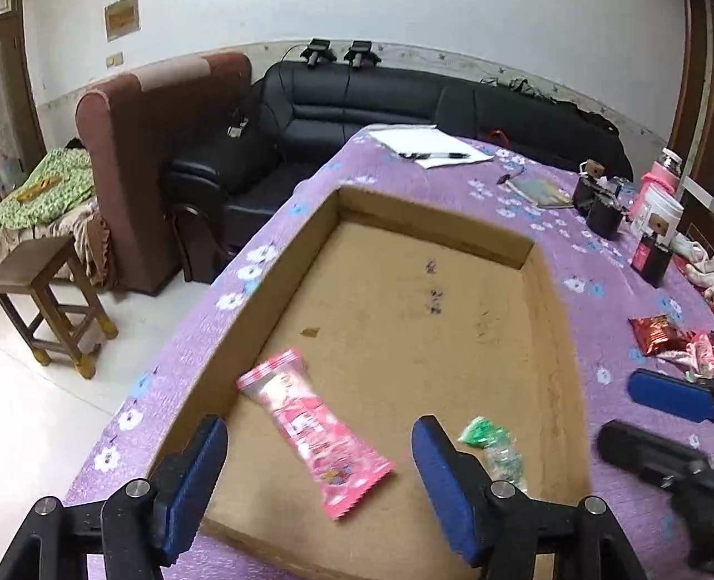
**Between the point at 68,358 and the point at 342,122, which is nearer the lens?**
point at 68,358

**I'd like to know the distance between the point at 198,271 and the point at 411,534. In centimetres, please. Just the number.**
143

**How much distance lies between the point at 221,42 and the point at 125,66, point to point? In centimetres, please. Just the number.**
75

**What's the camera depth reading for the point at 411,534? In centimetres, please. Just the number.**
13

